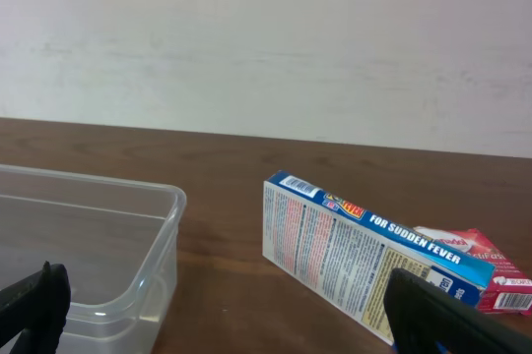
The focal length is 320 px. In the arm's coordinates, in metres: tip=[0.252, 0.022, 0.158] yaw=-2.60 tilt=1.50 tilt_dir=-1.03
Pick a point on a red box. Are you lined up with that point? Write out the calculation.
Red box: pixel (510, 295)
Spot straight below the gripper: below the picture
Gap right in the picture ≈ 0.243 m
Gap up in the picture ≈ 0.126 m
Picture right, in the arm's axes = (cos(yaw), sin(yaw)) = (cos(-2.60), sin(-2.60)) = (-0.857, -0.516)
Picture up, in the arm's axes = (-sin(yaw), cos(yaw)) = (0.516, -0.857)
Move = gap right × picture right + gap up × picture up = 0.243 × (-0.857, -0.516) + 0.126 × (0.516, -0.857) = (-0.143, -0.233) m
New position = tip + move = (0.252, 0.022) + (-0.143, -0.233) = (0.109, -0.211) m
Distance to move = √((-0.143)² + (-0.233)²) = 0.273 m
Lined up (within 0.02 m)? 0.273 ≥ 0.02, so no
